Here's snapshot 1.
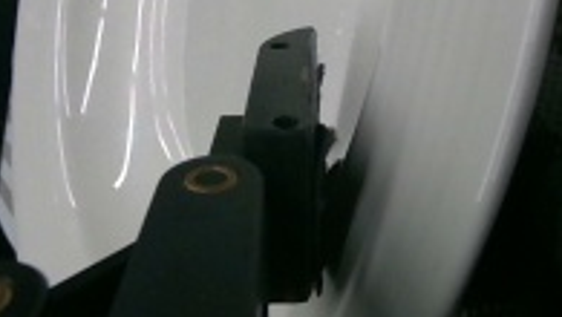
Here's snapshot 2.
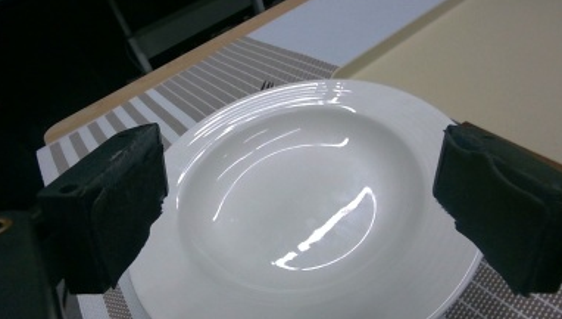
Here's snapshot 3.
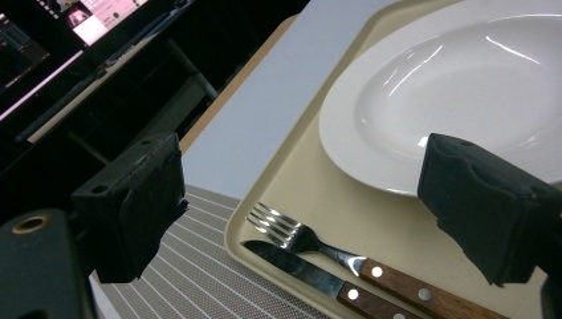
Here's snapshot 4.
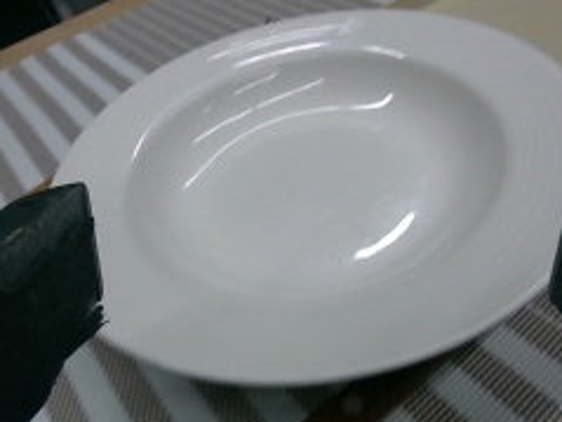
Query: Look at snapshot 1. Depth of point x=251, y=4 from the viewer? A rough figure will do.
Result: 17cm
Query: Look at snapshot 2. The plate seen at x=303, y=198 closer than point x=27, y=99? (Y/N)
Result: Y
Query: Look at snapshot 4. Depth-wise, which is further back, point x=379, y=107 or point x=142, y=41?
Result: Point x=142, y=41
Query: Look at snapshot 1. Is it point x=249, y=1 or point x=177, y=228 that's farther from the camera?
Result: Point x=249, y=1
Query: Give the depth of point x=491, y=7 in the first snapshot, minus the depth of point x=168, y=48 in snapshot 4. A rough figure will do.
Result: -30cm
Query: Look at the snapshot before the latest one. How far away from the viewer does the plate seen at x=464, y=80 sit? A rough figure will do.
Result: 24cm
